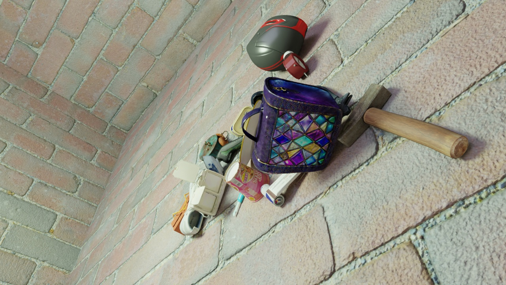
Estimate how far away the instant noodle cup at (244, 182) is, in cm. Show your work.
Opposite edges: (229, 166), (268, 184)
Real size across the view ≈ 12.7 cm
Size in the image = √((268 − 229)² + (184 − 166)²) = 43 px
Focal length ≈ 360 px
Depth = focal length × real size ÷ size in the image = 360 × 12.7 ÷ 43 = 106.3 cm
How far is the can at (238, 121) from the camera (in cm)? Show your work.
Opposite edges: (248, 106), (235, 135)
Real size across the view ≈ 11.7 cm
Size in the image = √((248 − 235)² + (135 − 106)²) = 32 px
Depth = focal length × real size ÷ size in the image = 360 × 11.7 ÷ 32 = 131.6 cm
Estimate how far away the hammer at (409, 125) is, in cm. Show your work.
Opposite edges: (362, 96), (460, 157)
Real size across the view ≈ 23.5 cm
Size in the image = √((460 − 362)² + (157 − 96)²) = 115 px
Depth = focal length × real size ÷ size in the image = 360 × 23.5 ÷ 115 = 73.6 cm
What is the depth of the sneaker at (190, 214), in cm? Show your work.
Opposite edges: (194, 183), (182, 233)
Real size across the view ≈ 18.1 cm
Size in the image = √((194 − 182)² + (233 − 183)²) = 51 px
Depth = focal length × real size ÷ size in the image = 360 × 18.1 ÷ 51 = 127.8 cm
